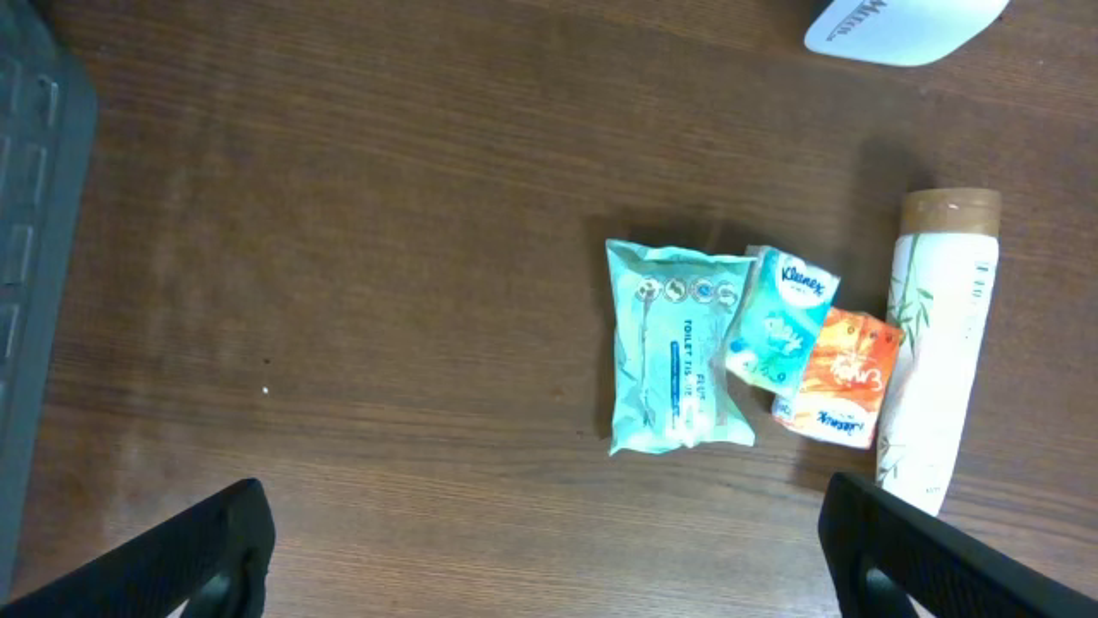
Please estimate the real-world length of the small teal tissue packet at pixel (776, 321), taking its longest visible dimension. 75 millimeters
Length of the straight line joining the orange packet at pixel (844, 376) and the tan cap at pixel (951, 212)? 108 millimeters
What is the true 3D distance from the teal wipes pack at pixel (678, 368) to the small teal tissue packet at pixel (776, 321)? 61 millimeters
